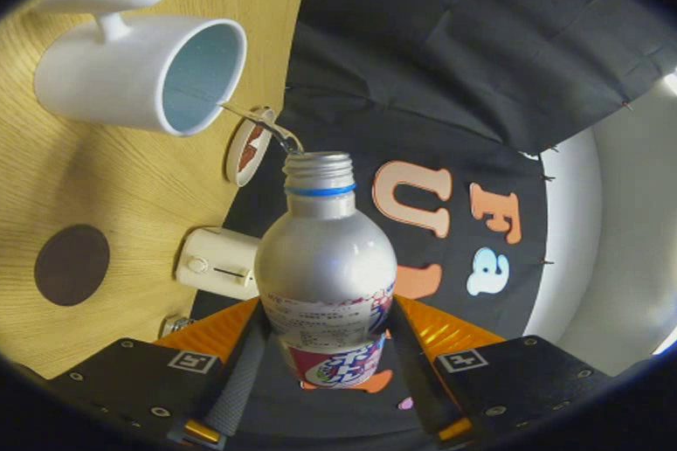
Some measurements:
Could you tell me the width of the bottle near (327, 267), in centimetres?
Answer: I'd estimate 5.8 centimetres.
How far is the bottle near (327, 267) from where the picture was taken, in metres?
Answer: Somewhere near 0.102 metres.
